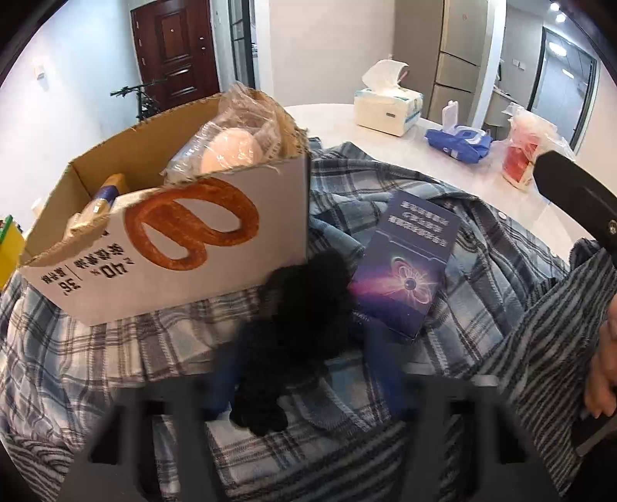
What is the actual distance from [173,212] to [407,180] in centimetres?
20.7

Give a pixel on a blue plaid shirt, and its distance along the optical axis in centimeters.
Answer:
(482,286), 14.2 centimeters

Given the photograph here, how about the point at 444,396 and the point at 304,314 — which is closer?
the point at 444,396

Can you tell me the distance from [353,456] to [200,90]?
421.6cm

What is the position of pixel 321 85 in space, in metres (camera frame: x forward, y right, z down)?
(1.277, 0.089, -1.174)

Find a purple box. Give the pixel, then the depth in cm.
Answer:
(405,263), 12.7 cm

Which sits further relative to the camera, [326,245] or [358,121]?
[358,121]

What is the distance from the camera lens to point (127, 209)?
3.20 inches

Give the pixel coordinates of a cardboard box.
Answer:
(165, 247)

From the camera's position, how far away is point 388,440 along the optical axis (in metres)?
0.09

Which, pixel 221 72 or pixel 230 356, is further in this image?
pixel 221 72

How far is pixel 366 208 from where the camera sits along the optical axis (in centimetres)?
18.7

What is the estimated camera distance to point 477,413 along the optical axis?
4.7 centimetres

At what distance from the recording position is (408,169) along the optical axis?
20.9cm

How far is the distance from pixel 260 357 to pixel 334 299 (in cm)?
4.3

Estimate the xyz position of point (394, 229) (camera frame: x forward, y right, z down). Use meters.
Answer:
(0.138, 0.053, -0.019)

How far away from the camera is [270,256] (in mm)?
138

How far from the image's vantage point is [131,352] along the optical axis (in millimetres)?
127

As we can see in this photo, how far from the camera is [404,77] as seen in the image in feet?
4.08

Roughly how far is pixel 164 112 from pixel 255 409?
0.729 feet
